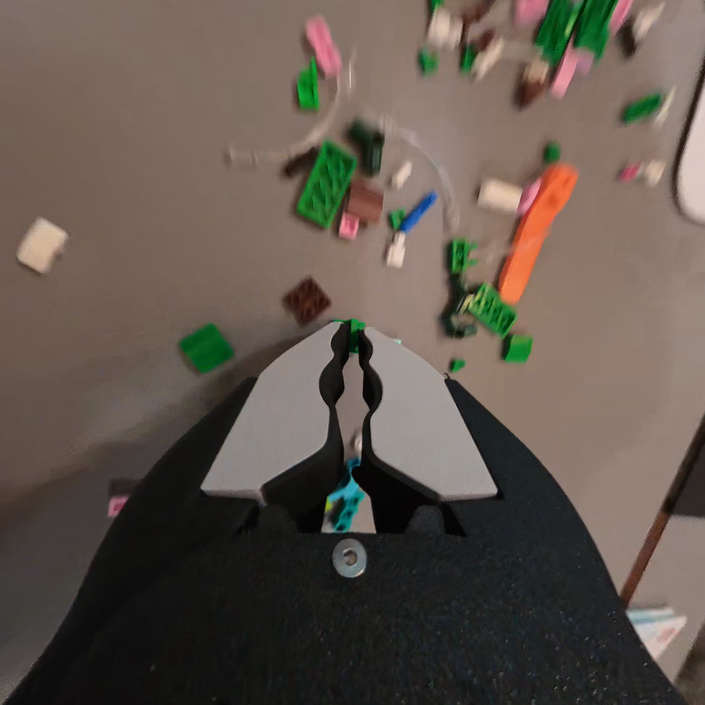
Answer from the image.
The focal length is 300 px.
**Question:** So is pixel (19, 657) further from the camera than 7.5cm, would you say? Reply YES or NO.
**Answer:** YES

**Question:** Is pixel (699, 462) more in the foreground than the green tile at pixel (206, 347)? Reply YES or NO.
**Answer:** NO

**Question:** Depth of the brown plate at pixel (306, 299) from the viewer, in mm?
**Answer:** 139

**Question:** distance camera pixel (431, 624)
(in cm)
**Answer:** 4.3

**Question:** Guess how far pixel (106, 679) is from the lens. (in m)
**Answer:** 0.038

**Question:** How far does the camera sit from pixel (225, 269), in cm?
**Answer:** 13.0

